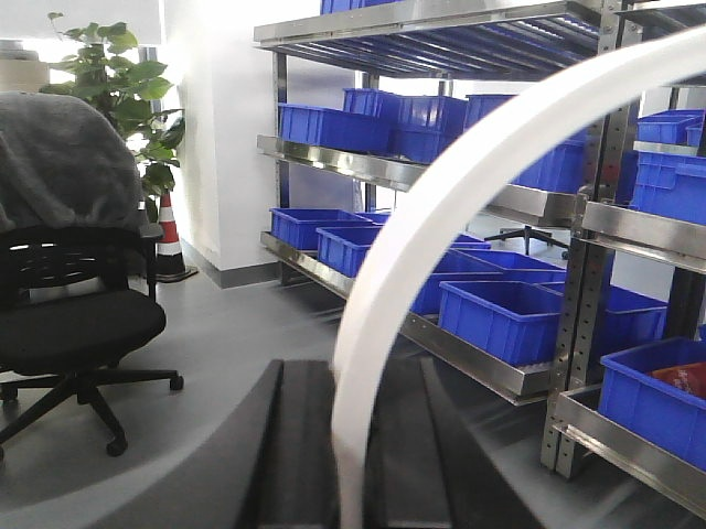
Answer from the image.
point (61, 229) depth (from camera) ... 213.1 centimeters
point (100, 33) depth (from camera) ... 314.8 centimeters
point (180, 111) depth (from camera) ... 336.7 centimeters
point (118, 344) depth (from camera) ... 173.0 centimeters
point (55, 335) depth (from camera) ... 174.0 centimeters
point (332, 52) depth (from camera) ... 262.5 centimeters
